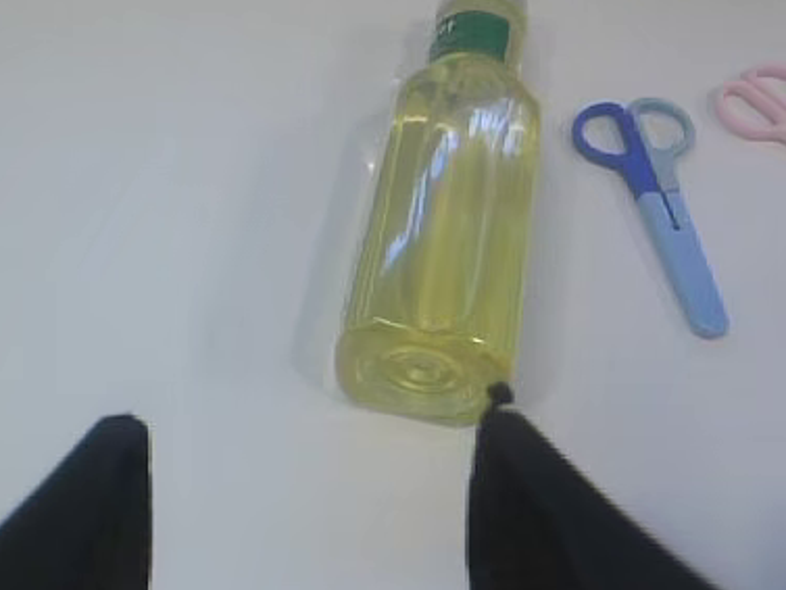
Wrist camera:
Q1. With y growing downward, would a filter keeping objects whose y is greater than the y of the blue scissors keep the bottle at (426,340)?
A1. Yes.

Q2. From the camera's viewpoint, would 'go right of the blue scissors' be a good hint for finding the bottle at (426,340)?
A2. No.

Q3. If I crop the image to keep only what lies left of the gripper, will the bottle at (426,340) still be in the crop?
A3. No.

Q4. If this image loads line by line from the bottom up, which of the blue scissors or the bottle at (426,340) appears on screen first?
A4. The bottle.

